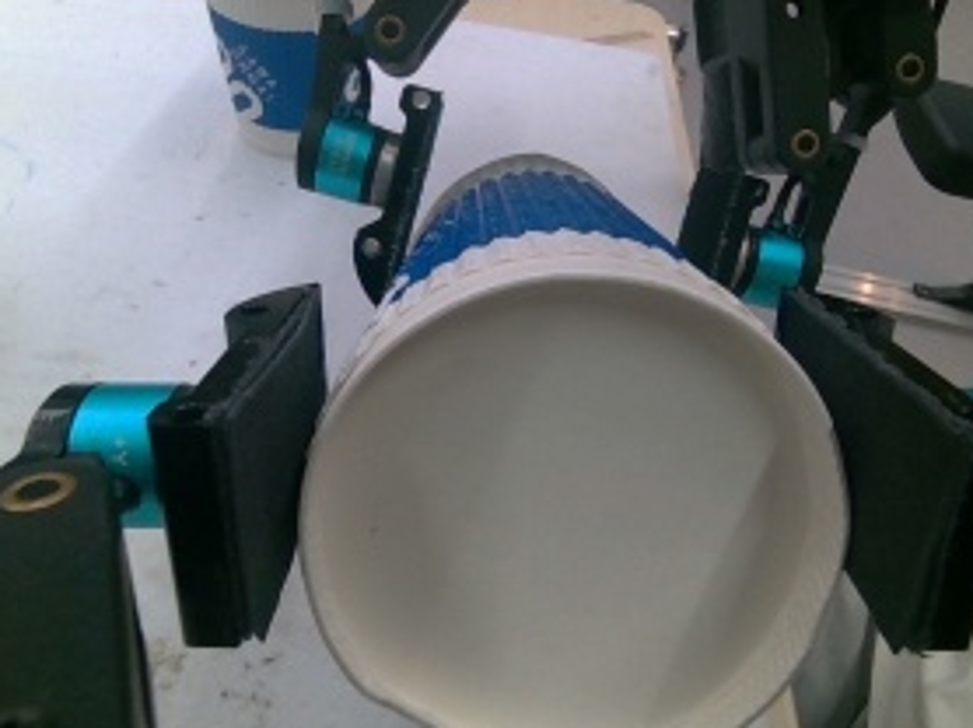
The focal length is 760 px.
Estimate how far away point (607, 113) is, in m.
0.435
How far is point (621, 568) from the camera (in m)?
0.084
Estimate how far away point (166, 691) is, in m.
0.203
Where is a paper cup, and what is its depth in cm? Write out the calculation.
Position in the image: (575, 509)
Endpoints: (351, 368), (817, 618)
Span in pixels = sqrt((817 - 351)**2 + (618 - 368)**2) = 529 px
Physical span ~ 5.7 cm
Distance from the camera = focal length * physical span / span in pixels = 760 * 5.7 / 529 = 8.2 cm
